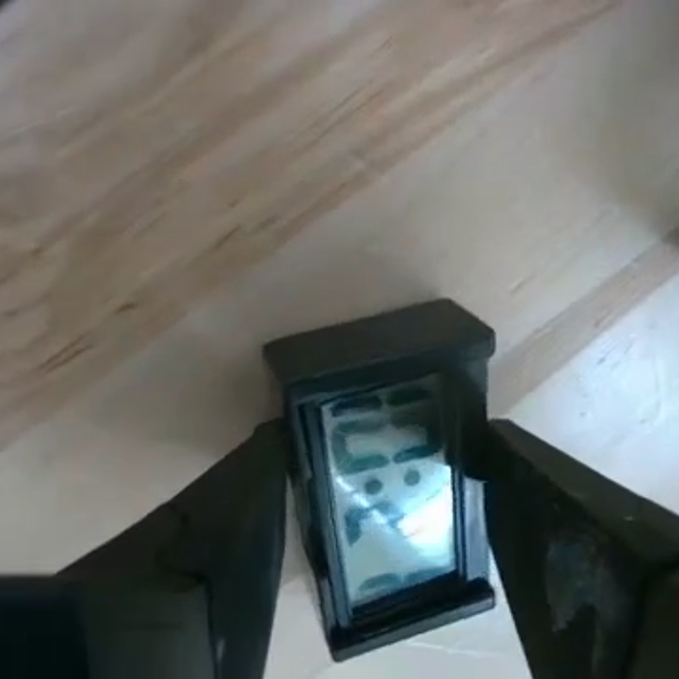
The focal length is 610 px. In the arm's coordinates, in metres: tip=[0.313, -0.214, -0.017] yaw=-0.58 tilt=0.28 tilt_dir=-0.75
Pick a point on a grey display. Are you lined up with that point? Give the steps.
Grey display: at (381, 378)
Where the gripper would land: (388, 452)
Error right in the image ≈ -0.008 m
Error up in the image ≈ 0.023 m
Image right, in the arm's axes = (cos(yaw), sin(yaw)) = (cos(-0.58), sin(-0.58)) = (0.836, -0.548)
Image up, in the arm's axes = (-sin(yaw), cos(yaw)) = (0.548, 0.836)
Move = error right × image right + error up × image up = -0.008 × (0.836, -0.548) + 0.023 × (0.548, 0.836) = (0.006, 0.024) m
Target = tip + move = (0.313, -0.214) + (0.006, 0.024) = (0.319, -0.190) m
Length of the move = √(0.006² + 0.024²) = 0.025 m
Lined up (within 0.02 m)? 0.025 ≥ 0.02, so no
